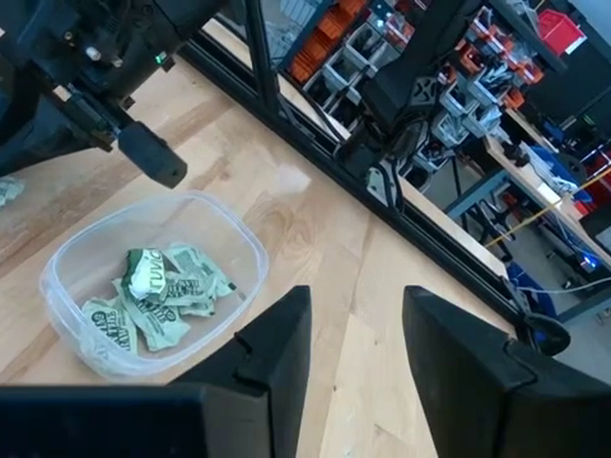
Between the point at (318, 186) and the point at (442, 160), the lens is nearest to the point at (318, 186).
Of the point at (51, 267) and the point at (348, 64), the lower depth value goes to the point at (51, 267).
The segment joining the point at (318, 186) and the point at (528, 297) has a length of 251 cm.
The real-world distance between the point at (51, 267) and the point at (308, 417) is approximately 20 cm.
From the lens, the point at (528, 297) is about 256 cm away.
